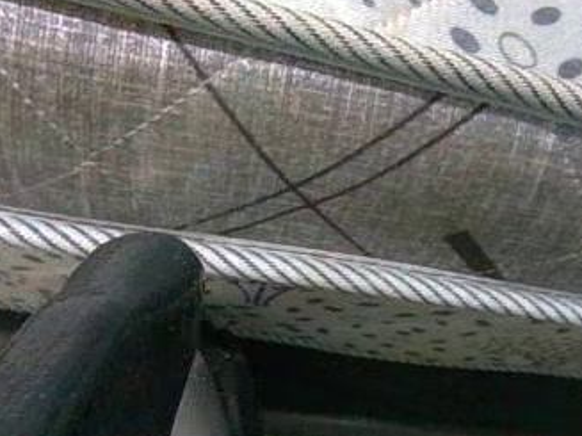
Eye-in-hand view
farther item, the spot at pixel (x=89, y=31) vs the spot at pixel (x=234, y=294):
The spot at pixel (x=234, y=294).
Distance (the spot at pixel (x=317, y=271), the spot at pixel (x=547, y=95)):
0.082 metres.
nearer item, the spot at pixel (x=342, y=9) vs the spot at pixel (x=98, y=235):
The spot at pixel (x=342, y=9).
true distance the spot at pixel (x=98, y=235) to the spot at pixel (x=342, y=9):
0.090 metres.
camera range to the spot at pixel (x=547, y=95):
0.176 metres.
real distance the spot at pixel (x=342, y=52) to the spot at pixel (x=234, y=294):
0.099 metres.
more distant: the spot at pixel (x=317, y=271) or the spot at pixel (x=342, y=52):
The spot at pixel (x=317, y=271).
